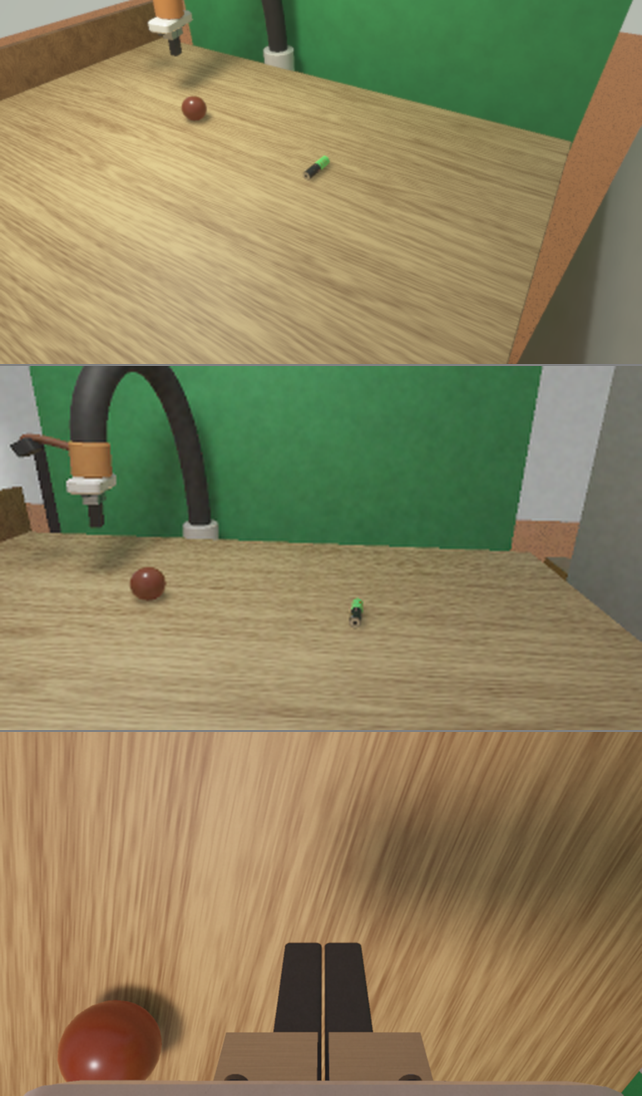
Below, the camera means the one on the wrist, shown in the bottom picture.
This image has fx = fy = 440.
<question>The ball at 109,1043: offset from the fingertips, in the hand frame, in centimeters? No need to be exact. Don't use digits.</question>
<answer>Twelve centimetres left / nine centimetres down / five centimetres forward.</answer>
